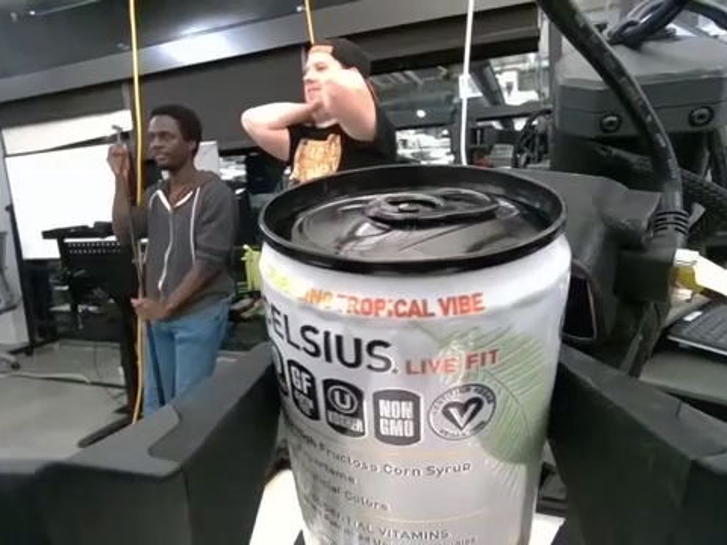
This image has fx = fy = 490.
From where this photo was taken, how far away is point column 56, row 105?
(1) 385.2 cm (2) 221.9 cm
1

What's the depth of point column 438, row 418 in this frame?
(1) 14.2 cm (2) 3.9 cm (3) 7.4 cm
3

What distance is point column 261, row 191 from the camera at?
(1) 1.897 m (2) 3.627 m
2

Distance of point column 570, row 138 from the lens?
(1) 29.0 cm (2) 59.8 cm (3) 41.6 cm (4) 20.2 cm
4

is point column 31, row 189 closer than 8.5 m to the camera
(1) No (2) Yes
2

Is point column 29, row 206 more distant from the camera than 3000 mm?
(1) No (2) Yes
2

